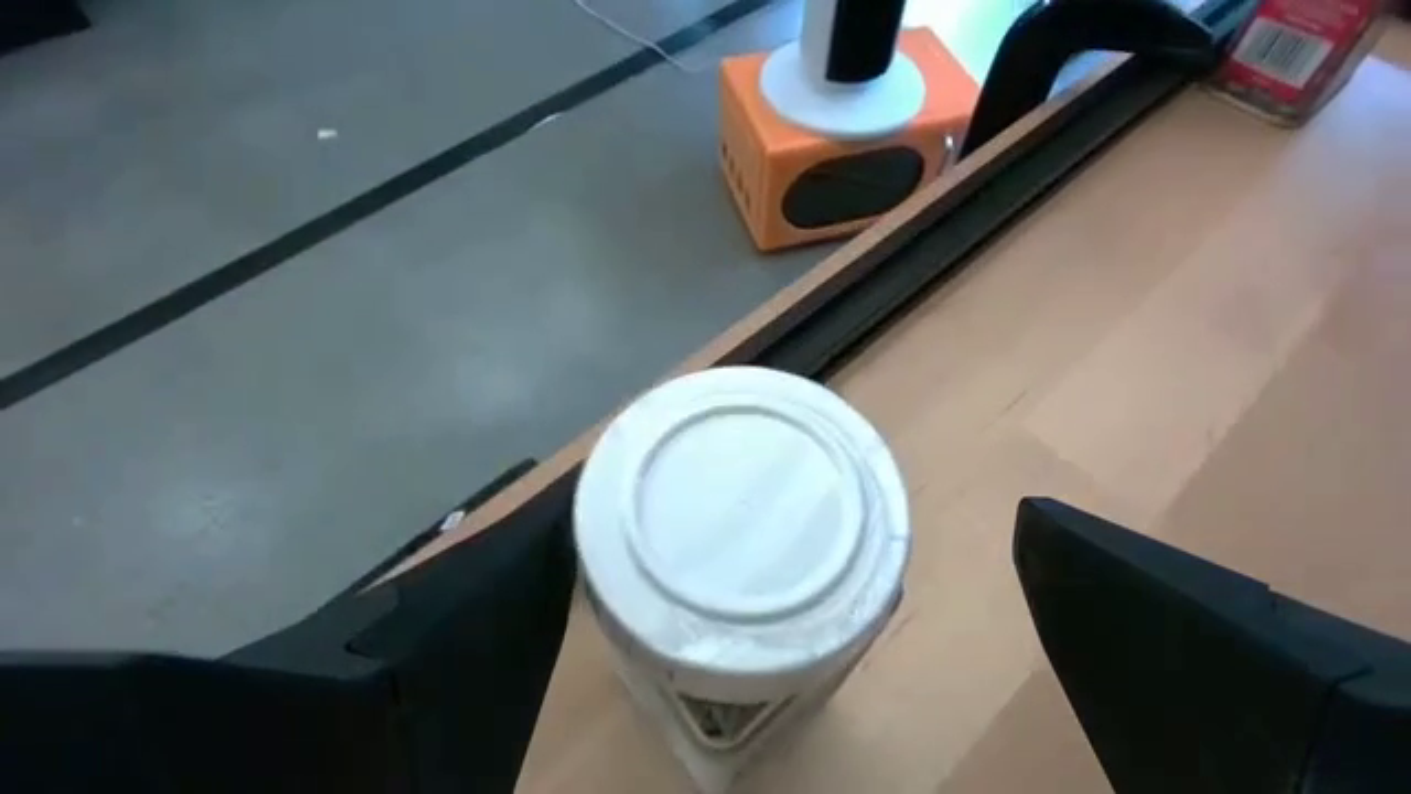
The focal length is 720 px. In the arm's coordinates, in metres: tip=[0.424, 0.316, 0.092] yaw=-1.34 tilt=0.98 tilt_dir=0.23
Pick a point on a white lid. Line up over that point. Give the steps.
White lid: pixel (739, 519)
Spot straight below the gripper: (778, 528)
Offset right in the image: about -0.007 m
Offset up in the image: about -0.008 m
Image right, in the arm's axes = (cos(yaw), sin(yaw)) = (cos(-1.34), sin(-1.34)) = (0.229, -0.973)
Image up, in the arm's axes = (-sin(yaw), cos(yaw)) = (0.973, 0.229)
Move = offset right * image right + offset up * image up = -0.007 * (0.229, -0.973) + (-0.008) * (0.973, 0.229) = (-0.009, 0.005) m
New position = tip + move = (0.424, 0.316) + (-0.009, 0.005) = (0.415, 0.321) m
Length of the move = sqrt((-0.009)^2 + 0.005^2) = 0.010 m
Already lined up (within 0.02 m)? 0.010 < 0.02, so yes
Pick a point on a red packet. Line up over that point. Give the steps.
Red packet: pixel (1299, 47)
Spot straight below the gripper: (778, 528)
Offset right in the image: about 0.229 m
Offset up in the image: about 0.238 m
Image right, in the arm's axes = (cos(yaw), sin(yaw)) = (cos(-1.34), sin(-1.34)) = (0.229, -0.973)
Image up, in the arm's axes = (-sin(yaw), cos(yaw)) = (0.973, 0.229)
Move = offset right * image right + offset up * image up = 0.229 * (0.229, -0.973) + 0.238 * (0.973, 0.229) = (0.284, -0.168) m
New position = tip + move = (0.424, 0.316) + (0.284, -0.168) = (0.708, 0.148) m
Length of the move = sqrt(0.284^2 + (-0.168)^2) = 0.330 m
Already lined up (within 0.02 m)? 0.330 >= 0.02, so no
